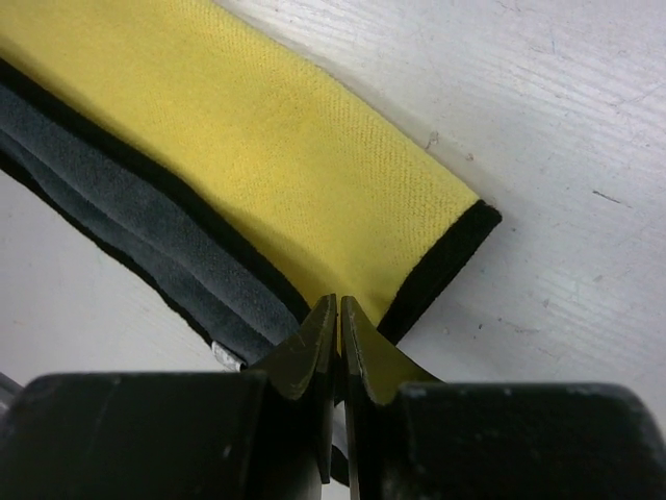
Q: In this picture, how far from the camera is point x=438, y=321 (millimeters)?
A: Somewhere near 172 mm.
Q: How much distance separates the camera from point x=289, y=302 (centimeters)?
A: It's roughly 16.7 cm from the lens.
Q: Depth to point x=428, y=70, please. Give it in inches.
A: That's 5.8 in.
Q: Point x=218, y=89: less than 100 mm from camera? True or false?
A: False
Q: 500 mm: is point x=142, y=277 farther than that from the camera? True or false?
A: False
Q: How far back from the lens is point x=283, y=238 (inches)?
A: Looks like 6.9 in.
